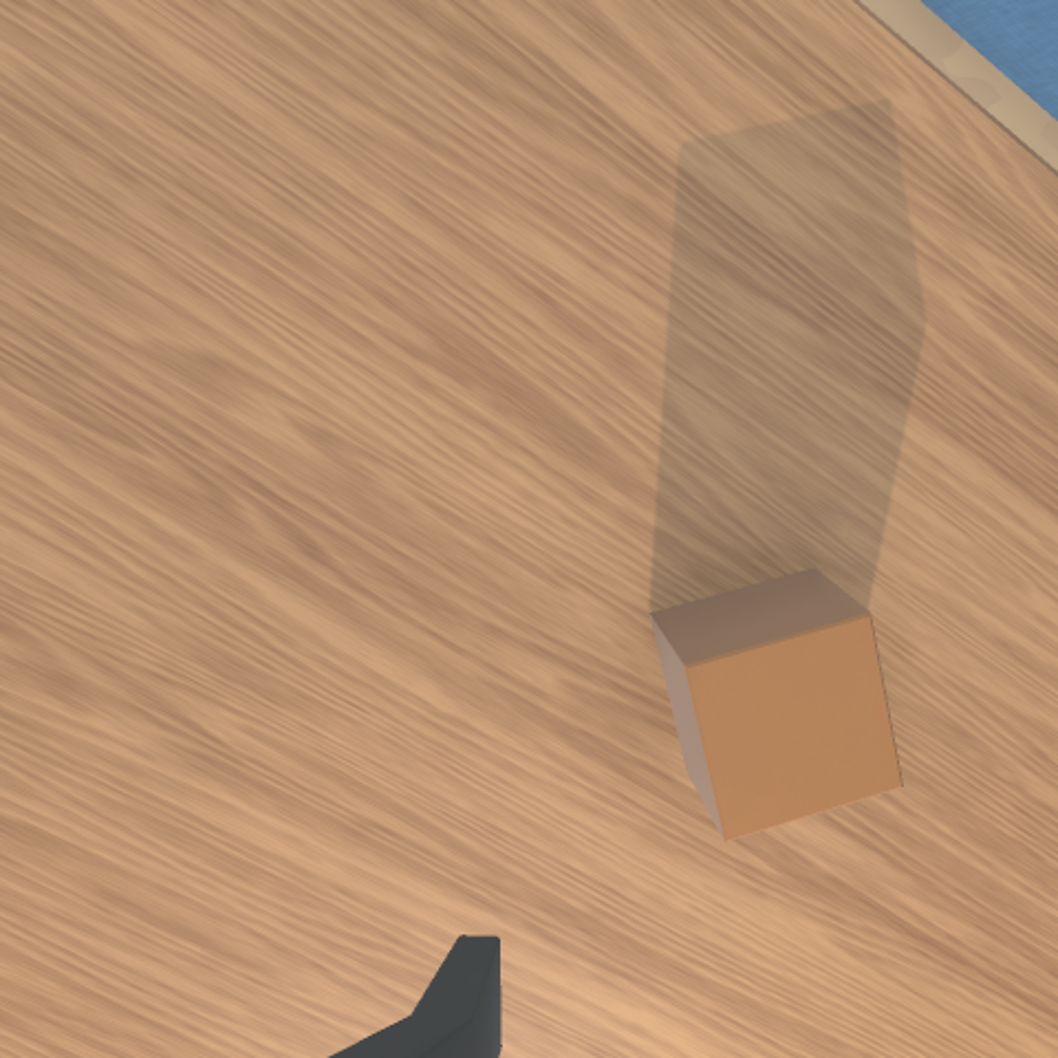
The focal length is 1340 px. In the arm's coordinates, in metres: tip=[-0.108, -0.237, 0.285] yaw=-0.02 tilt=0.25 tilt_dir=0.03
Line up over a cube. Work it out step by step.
Cube: pixel (779, 702)
Going straight down, the gripper lands at: (586, 592)
Offset right in the image ≈ 0.042 m
Offset up in the image ≈ -0.018 m
Image right, in the arm's axes = (cos(yaw), sin(yaw)) = (cos(-0.02), sin(-0.02)) = (1.000, -0.020)
Image up, in the arm's axes = (-sin(yaw), cos(yaw)) = (0.020, 1.000)
Move = offset right * image right + offset up * image up = 0.042 * (1.000, -0.020) + (-0.018) * (0.020, 1.000) = (0.042, -0.019) m
New position = tip + move = (-0.108, -0.237) + (0.042, -0.019) = (-0.066, -0.256) m
Distance to move = sqrt(0.042^2 + (-0.019)^2) = 0.046 m
Lined up before the move (within 0.02 m)? 0.046 >= 0.02, so no
